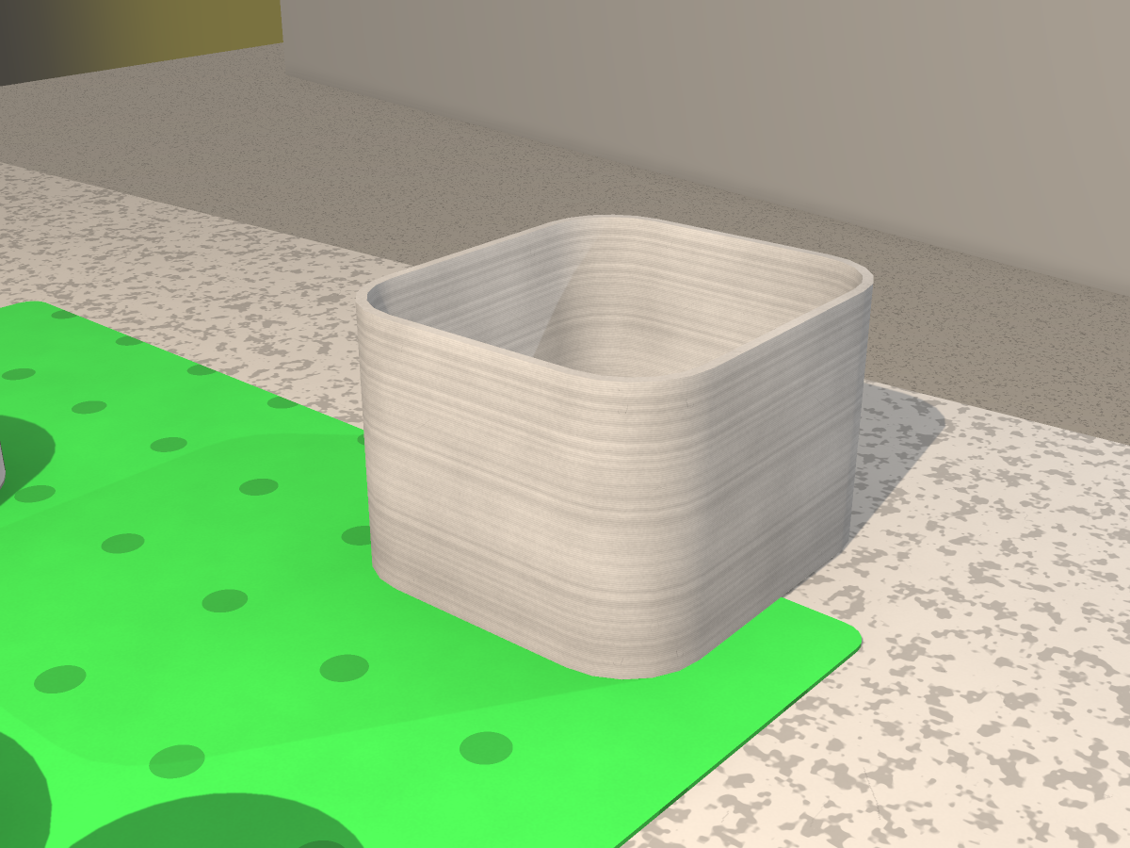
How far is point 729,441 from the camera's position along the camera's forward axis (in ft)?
1.154

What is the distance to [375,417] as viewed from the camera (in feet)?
1.268

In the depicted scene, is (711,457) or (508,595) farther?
(508,595)

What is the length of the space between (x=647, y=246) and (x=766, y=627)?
0.470ft

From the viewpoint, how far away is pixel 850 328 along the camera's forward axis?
39.0 centimetres

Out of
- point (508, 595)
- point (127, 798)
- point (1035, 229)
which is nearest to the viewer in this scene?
point (127, 798)

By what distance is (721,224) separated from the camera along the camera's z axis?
3.426 meters

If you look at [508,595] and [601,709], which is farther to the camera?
[508,595]

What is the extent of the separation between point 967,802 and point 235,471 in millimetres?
270

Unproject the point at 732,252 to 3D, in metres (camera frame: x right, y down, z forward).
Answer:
(0.054, -0.055, 0.443)

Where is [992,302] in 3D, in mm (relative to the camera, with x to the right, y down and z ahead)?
(895, -253, 2874)

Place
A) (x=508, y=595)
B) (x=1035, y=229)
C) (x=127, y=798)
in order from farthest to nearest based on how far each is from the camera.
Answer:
1. (x=1035, y=229)
2. (x=508, y=595)
3. (x=127, y=798)

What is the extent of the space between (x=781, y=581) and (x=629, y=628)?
6.2 centimetres

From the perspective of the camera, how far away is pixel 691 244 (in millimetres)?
452

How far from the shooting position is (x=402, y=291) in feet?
1.334

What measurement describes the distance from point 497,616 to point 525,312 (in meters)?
0.118

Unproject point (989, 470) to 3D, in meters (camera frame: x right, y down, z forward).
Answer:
(0.148, 0.016, 0.481)

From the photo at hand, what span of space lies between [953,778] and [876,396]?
0.238m

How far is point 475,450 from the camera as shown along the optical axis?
1.190 feet

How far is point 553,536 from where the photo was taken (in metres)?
0.354

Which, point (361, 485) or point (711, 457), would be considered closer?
point (711, 457)

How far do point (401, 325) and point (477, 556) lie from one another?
0.066m

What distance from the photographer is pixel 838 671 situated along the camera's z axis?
1.206ft
